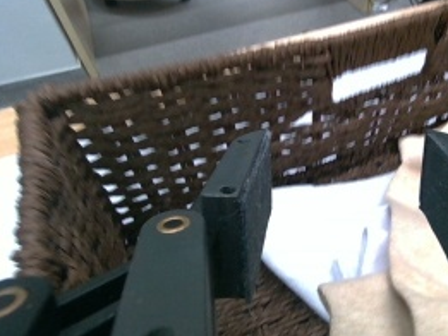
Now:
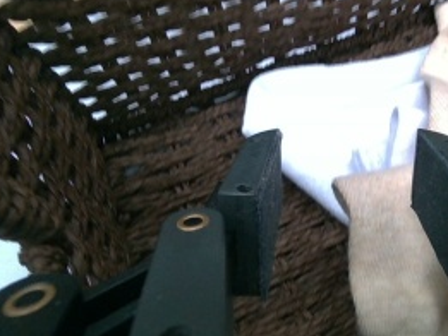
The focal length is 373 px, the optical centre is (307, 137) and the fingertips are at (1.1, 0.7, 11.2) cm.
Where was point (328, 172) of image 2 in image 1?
[313, 276]
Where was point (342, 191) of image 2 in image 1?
[325, 294]
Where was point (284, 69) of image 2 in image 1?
[279, 188]
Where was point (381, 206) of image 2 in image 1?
[353, 306]
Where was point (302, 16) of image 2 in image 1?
[296, 148]
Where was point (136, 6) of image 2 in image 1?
[176, 144]
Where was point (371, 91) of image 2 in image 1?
[348, 209]
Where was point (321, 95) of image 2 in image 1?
[308, 211]
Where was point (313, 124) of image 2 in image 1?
[301, 235]
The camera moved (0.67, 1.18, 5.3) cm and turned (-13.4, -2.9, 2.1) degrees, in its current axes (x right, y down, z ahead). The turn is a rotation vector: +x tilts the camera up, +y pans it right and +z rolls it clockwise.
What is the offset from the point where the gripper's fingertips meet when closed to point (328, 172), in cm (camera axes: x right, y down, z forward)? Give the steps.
Same point in image 1: (313, 276)
Lens distortion: small, but there's too little parallax to triangulate reliably
Depth by eye: about 15.9 cm
Right of the camera = (x - centre x) * depth / focal length = (328 - 307) * 15.9 / 373 = 0.9 cm
Down from the camera = (y - centre y) * depth / focal length = (172 - 137) * 15.9 / 373 = 1.5 cm
From the fingertips = (right, down, depth) - fingertips = (0.9, 1.5, 15.9) - (1.1, 0.7, 11.2) = (-0.2, 0.8, 4.7) cm
Between the fingers? no
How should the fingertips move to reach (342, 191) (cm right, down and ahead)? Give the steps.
Same point in image 1: (325, 294)
Lens distortion: small
With the camera's turn undone = (325, 294) rotated by (13.4, 2.9, -2.1) degrees = (346, 198)
Disparity in y = 198 - 191 = 7 px, too small to triangulate
Depth by eye: about 11.8 cm
Right of the camera = (x - centre x) * depth / focal length = (342 - 307) * 11.8 / 373 = 1.1 cm
Down from the camera = (y - centre y) * depth / focal length = (191 - 137) * 11.8 / 373 = 1.7 cm
From the fingertips = (right, down, depth) - fingertips = (1.1, 1.7, 11.8) - (1.1, 0.7, 11.2) = (0.0, 1.0, 0.6) cm
Between the fingers? maybe
